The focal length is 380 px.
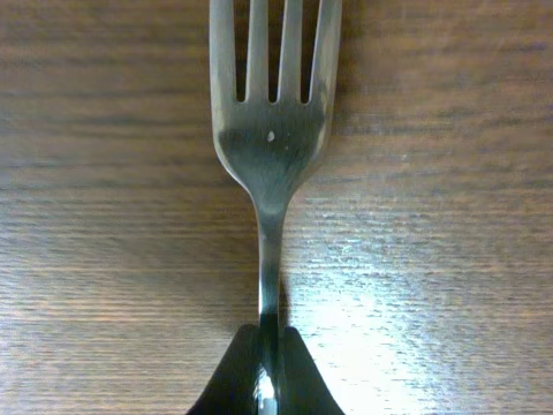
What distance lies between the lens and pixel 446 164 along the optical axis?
8.6 centimetres

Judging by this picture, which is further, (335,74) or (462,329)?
(462,329)

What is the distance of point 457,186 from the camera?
0.088 metres

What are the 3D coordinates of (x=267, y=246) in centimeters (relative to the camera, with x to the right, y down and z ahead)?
(-0.2, 0.9, 8.8)

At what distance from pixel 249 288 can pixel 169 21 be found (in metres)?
0.063

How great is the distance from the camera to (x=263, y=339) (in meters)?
0.094

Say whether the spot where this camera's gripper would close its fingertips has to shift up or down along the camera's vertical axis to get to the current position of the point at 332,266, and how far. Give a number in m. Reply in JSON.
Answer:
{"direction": "up", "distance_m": 0.020}

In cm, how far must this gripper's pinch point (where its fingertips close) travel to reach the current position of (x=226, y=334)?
1.2

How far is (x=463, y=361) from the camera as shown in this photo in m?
0.106

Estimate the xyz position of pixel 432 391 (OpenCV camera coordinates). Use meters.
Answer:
(0.045, 0.054, 0.110)

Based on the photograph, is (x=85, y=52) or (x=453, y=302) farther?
(x=453, y=302)

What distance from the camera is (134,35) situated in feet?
0.242

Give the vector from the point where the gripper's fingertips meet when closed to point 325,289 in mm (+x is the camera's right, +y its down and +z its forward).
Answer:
(16, -13, 1)

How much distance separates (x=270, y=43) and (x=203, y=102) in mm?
18

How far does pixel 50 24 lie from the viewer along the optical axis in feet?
0.237

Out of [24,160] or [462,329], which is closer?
[24,160]

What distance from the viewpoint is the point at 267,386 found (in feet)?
0.312

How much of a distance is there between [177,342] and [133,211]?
0.039 m

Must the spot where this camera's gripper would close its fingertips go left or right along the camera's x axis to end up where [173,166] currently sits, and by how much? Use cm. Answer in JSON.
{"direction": "left", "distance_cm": 2.0}

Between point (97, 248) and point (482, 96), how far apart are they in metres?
0.094

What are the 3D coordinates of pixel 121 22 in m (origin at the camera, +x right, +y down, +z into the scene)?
(-0.031, -0.037, 0.073)

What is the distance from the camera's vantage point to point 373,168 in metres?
0.085

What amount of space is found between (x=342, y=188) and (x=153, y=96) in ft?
0.151

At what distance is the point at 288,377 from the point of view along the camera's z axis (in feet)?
0.218

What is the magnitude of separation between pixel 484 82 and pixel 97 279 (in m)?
0.101
